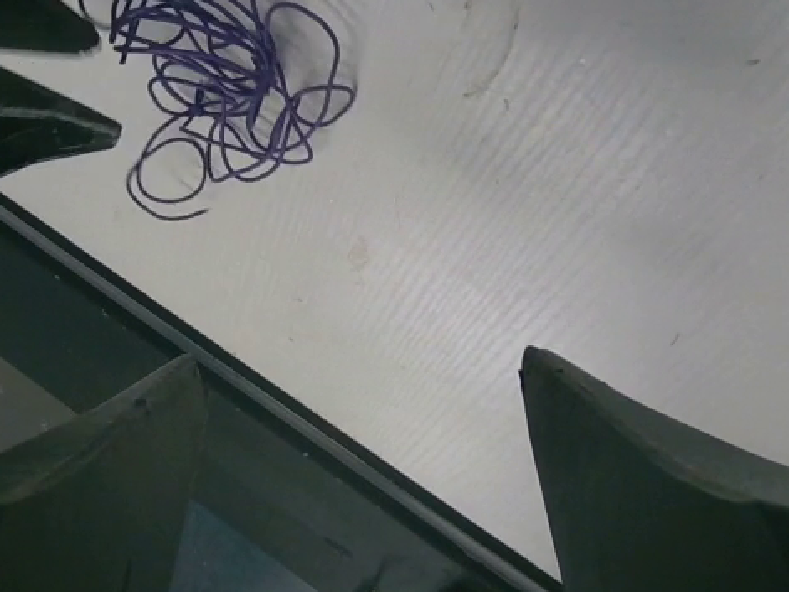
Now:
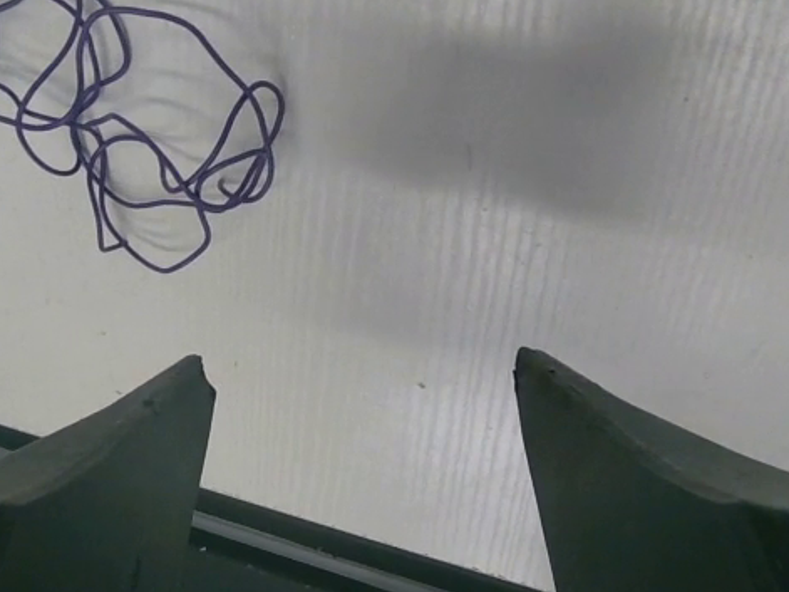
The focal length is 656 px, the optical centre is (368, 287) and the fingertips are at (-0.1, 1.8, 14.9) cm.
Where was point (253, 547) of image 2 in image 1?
[324, 450]
